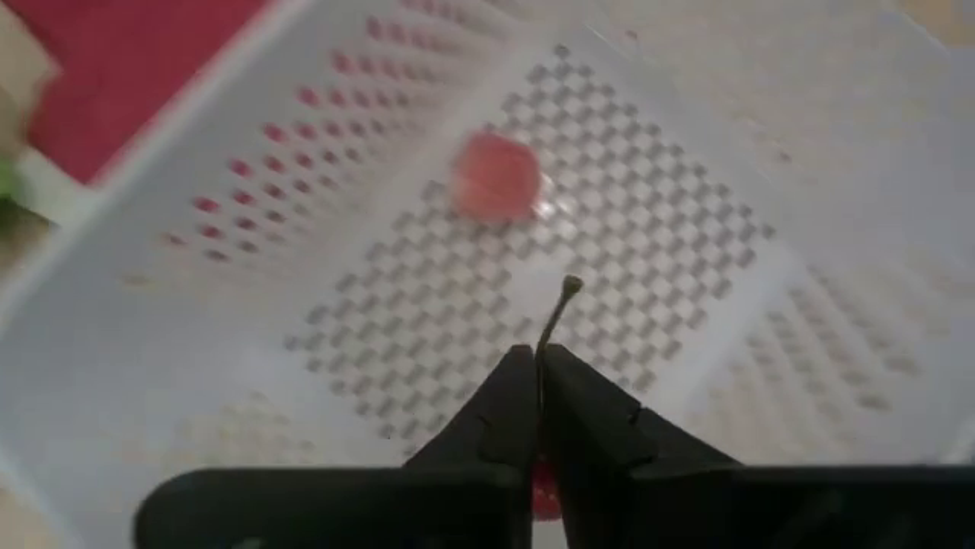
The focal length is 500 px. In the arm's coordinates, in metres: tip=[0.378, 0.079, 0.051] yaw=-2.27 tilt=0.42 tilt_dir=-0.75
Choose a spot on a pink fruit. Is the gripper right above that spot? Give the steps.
Pink fruit: at (498, 174)
Where the gripper would land: (515, 342)
Error right in the image ≈ -0.007 m
Error up in the image ≈ 0.056 m
Image right, in the arm's axes = (cos(yaw), sin(yaw)) = (cos(-2.27), sin(-2.27)) = (-0.644, -0.765)
Image up, in the arm's axes = (-sin(yaw), cos(yaw)) = (0.765, -0.644)
Move = error right · image right + error up · image up = -0.007 · (-0.644, -0.765) + 0.056 · (0.765, -0.644) = (0.047, -0.031) m
New position = tip + move = (0.378, 0.079) + (0.047, -0.031) = (0.425, 0.048) m
Length of the move = √(0.047² + (-0.031)²) = 0.056 m
Lined up (within 0.02 m)? 0.056 ≥ 0.02, so no
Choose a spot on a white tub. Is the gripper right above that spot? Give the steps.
White tub: at (716, 380)
Where the gripper would land: (515, 342)
Error right in the image ≈ 0.071 m
Error up in the image ≈ -0.013 m
Image right, in the arm's axes = (cos(yaw), sin(yaw)) = (cos(-2.27), sin(-2.27)) = (-0.644, -0.765)
Image up, in the arm's axes = (-sin(yaw), cos(yaw)) = (0.765, -0.644)
Move = error right · image right + error up · image up = 0.071 · (-0.644, -0.765) + (-0.013) · (0.765, -0.644) = (-0.056, -0.046) m
New position = tip + move = (0.378, 0.079) + (-0.056, -0.046) = (0.322, 0.033) m
Length of the move = √((-0.056)² + (-0.046)²) = 0.072 m
Lined up (within 0.02 m)? 0.072 ≥ 0.02, so no
